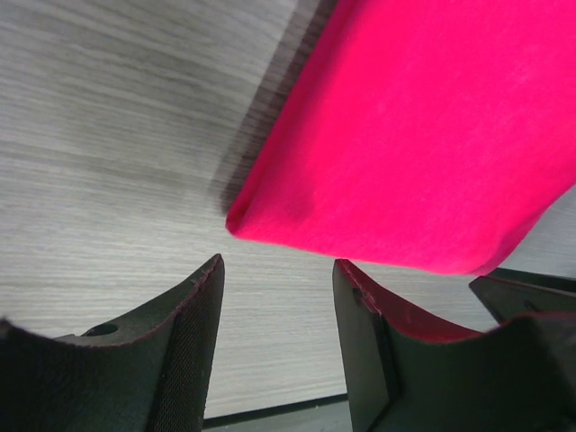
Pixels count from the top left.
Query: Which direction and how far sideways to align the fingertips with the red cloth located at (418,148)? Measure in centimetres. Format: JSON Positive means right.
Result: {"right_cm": 6.8}
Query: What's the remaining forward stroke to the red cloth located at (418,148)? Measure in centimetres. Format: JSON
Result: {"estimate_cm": 5.5}
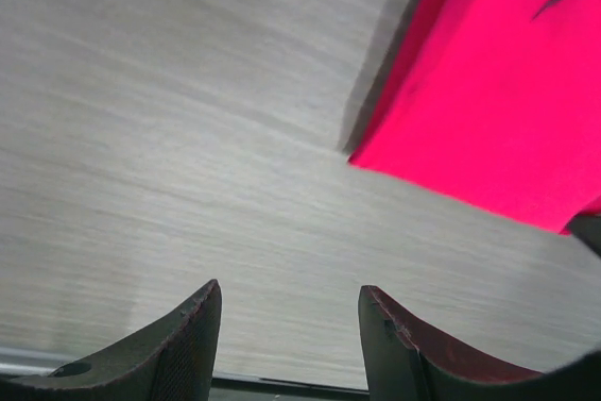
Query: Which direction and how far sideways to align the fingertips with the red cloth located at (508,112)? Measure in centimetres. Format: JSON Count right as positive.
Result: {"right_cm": 13.4}
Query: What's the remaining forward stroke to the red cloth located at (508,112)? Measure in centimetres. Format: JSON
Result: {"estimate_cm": 14.5}
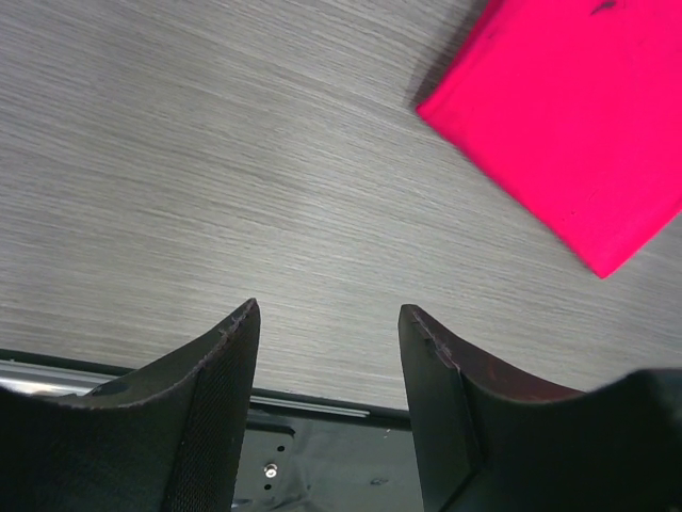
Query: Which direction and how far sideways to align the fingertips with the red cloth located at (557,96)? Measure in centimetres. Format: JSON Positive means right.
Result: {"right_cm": 15.7}
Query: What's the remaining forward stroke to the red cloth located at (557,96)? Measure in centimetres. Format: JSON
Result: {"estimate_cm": 19.1}
